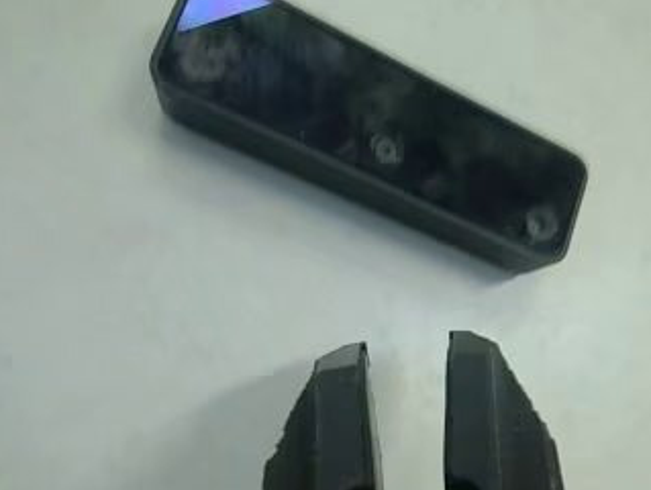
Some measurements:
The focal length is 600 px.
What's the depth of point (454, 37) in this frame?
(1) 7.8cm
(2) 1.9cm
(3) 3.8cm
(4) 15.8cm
(4)
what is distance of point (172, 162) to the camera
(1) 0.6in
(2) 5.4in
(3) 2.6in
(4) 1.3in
(2)
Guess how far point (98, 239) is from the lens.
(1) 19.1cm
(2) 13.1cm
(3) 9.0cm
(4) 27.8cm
(2)
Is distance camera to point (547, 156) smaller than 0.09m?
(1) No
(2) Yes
(1)
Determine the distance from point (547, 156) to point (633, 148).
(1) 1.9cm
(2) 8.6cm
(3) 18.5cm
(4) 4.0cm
(4)
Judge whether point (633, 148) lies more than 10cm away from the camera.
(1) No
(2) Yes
(2)
